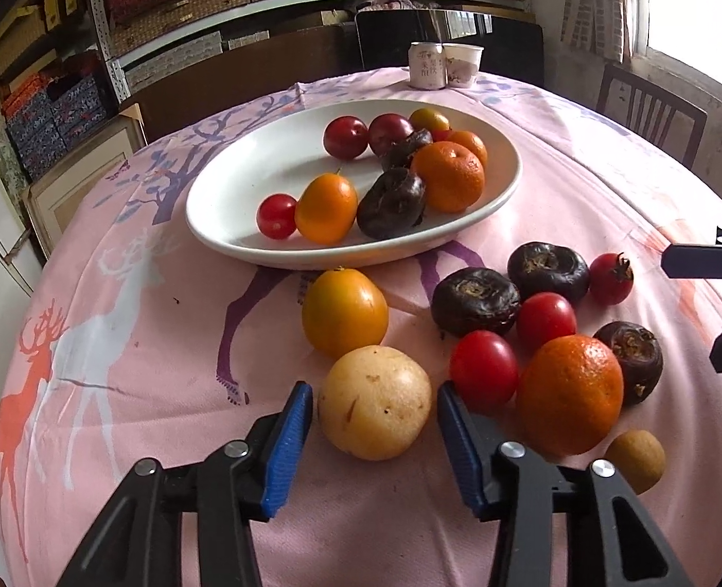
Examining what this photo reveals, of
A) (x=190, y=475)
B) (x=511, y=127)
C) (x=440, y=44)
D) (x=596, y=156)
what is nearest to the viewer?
(x=190, y=475)

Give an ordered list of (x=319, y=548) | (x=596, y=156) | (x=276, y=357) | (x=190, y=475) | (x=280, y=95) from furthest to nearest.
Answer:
(x=280, y=95)
(x=596, y=156)
(x=276, y=357)
(x=319, y=548)
(x=190, y=475)

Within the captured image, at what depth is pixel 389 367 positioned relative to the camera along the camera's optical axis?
0.342 ft

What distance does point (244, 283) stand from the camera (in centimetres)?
18.5

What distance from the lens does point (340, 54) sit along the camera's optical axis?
3.195 feet

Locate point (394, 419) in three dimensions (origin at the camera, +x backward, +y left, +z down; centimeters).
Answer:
(-9.6, -1.1, 4.0)

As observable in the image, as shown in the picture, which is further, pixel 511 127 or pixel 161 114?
pixel 161 114

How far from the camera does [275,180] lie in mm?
260

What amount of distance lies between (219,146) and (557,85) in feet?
5.448

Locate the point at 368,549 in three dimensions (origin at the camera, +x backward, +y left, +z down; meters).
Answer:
(-0.087, -0.001, 0.091)

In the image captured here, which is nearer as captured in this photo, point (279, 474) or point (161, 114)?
point (279, 474)

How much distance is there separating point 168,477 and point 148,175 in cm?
47.6

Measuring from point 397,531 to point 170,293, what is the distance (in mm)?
195

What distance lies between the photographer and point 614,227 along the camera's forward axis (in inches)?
7.15

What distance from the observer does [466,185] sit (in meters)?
0.173

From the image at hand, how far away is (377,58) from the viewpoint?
0.963m

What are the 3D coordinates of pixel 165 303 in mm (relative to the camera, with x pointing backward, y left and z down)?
(-185, 132, 5)

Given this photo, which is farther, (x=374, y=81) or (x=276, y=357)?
(x=374, y=81)

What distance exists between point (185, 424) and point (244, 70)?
1236 mm

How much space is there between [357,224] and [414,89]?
17.15 inches

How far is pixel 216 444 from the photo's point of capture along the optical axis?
120mm

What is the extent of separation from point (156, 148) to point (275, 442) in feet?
2.026

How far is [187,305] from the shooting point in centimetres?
18.0
